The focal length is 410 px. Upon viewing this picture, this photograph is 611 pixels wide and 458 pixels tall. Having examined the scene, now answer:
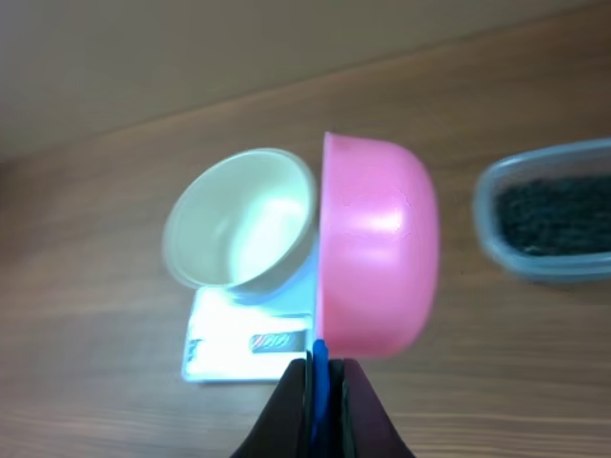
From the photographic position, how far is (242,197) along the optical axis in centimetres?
50.2

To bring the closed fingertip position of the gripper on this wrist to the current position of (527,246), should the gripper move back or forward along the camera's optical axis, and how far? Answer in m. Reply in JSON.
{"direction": "forward", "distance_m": 0.254}

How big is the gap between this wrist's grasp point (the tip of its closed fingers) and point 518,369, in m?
0.324

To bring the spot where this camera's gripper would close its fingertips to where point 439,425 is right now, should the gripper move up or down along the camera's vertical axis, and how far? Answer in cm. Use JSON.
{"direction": "down", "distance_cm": 13.6}

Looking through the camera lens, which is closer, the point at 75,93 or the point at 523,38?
the point at 523,38

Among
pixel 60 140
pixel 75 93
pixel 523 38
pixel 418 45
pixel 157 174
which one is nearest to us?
pixel 523 38

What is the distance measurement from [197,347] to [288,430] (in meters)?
0.427

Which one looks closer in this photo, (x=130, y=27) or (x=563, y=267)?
(x=563, y=267)

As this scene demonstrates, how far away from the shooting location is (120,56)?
26.49 inches

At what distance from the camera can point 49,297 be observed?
24.89 inches

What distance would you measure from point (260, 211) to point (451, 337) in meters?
0.256

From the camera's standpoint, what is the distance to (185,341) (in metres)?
0.496

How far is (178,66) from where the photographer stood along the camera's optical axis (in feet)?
2.228

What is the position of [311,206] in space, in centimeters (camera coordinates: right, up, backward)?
(0.6, 2.1, -40.0)

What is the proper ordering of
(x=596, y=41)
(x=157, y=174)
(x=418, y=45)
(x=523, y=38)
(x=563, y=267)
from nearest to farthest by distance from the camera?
(x=563, y=267), (x=596, y=41), (x=523, y=38), (x=418, y=45), (x=157, y=174)

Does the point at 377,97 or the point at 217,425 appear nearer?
the point at 217,425

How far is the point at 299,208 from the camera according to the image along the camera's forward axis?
472mm

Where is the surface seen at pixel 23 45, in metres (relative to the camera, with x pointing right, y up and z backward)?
(-0.445, 0.291, -0.668)

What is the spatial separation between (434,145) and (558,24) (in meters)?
0.247

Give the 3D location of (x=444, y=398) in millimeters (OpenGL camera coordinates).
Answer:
(124, -151, -359)

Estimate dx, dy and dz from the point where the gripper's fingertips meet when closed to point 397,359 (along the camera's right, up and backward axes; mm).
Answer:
(84, -91, -297)

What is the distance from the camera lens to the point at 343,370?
85 mm

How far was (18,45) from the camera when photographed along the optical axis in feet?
2.196

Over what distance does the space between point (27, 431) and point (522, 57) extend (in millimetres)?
785

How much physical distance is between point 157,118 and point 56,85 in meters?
0.170

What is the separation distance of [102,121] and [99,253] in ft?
0.986

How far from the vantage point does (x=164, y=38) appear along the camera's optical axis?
638 millimetres
